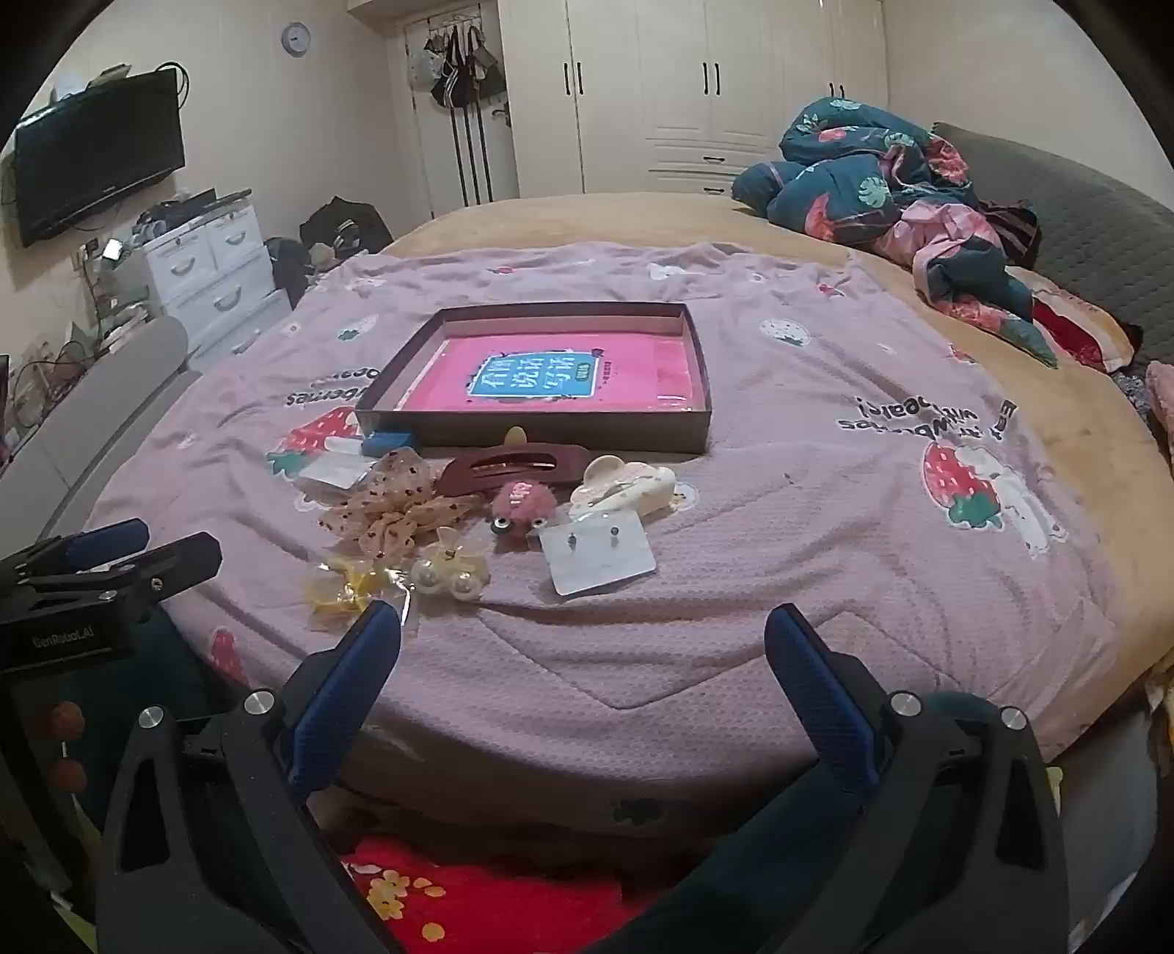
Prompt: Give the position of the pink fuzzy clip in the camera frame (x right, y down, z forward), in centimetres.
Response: (-3.7, 1.4, 28.0)

